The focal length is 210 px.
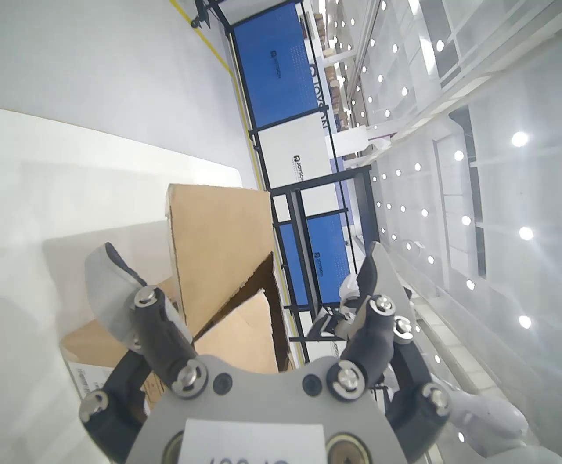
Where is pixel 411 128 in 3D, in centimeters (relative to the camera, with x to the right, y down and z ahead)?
(304.8, -228.2, 431.3)

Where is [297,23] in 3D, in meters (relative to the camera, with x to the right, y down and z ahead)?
(0.399, -2.865, 2.669)

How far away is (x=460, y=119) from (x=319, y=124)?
328.4 cm

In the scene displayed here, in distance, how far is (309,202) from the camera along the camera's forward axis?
3.050 metres

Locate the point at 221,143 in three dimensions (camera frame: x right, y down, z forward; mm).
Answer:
(-499, -973, 2198)

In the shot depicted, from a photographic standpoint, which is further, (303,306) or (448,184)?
(448,184)

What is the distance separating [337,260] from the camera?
310.7cm

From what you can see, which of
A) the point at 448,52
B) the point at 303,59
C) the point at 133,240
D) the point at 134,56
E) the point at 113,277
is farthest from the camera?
the point at 448,52

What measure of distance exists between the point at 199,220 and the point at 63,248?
178 millimetres

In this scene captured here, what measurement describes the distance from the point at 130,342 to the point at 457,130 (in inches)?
226.22

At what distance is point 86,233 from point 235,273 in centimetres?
18.8

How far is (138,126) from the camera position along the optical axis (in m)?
1.208

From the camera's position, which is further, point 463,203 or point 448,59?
point 463,203

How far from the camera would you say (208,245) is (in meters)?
0.184

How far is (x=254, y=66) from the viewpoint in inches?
114.02

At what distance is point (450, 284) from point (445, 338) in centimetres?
120.4

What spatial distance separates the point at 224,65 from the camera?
264.7cm

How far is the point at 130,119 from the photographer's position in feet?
3.806

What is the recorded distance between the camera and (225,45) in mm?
2808

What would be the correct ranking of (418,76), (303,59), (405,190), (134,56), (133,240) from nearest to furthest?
1. (133,240)
2. (134,56)
3. (303,59)
4. (418,76)
5. (405,190)

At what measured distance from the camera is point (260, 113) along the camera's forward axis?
3.004m

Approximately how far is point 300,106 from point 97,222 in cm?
320.9

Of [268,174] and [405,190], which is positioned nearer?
[268,174]
